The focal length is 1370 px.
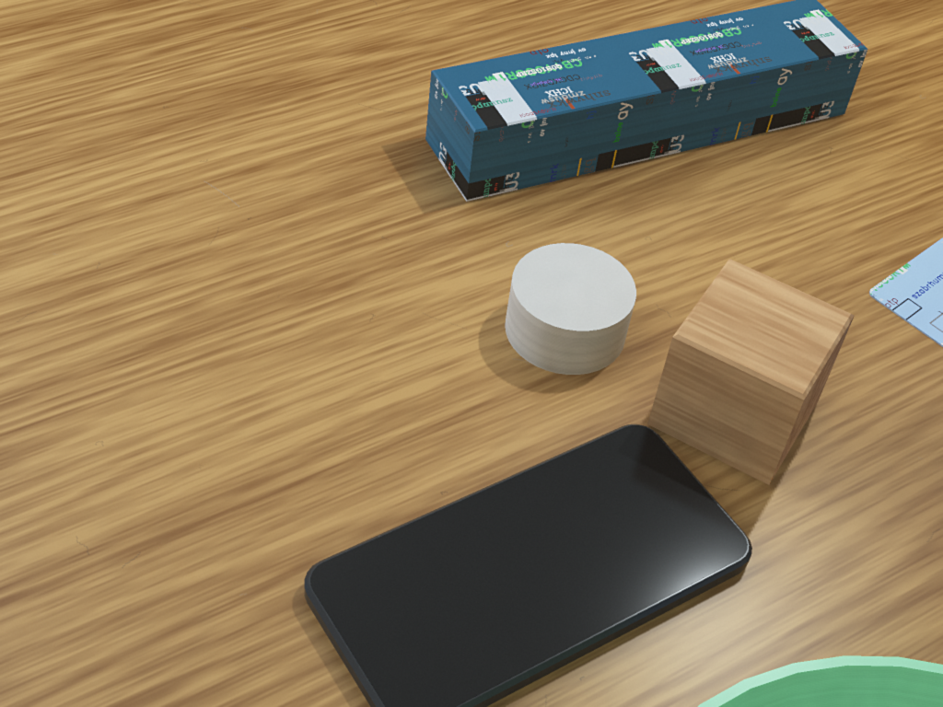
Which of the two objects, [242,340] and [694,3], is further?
[694,3]

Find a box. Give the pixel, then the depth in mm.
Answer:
(638,96), 592 mm

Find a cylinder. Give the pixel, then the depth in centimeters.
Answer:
(569, 308), 51.9 centimeters

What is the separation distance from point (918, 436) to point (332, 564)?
0.761ft

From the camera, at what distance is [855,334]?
0.559 metres

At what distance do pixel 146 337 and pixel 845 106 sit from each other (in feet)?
1.152

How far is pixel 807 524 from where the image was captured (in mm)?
490

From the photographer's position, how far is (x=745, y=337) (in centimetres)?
48.1

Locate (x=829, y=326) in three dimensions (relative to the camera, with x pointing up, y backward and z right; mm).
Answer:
(10, -489, 128)

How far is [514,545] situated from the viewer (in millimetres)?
462

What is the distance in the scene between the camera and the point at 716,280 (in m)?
0.500

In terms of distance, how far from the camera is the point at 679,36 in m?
0.626

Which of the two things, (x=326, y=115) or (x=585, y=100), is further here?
(x=326, y=115)

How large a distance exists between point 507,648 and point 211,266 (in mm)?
209

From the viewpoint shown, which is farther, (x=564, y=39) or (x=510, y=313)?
(x=564, y=39)

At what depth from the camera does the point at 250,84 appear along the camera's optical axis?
0.636 m

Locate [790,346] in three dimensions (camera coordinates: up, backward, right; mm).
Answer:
(2, -480, 112)

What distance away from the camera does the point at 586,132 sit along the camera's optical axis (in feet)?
1.946

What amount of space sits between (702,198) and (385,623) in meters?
0.266
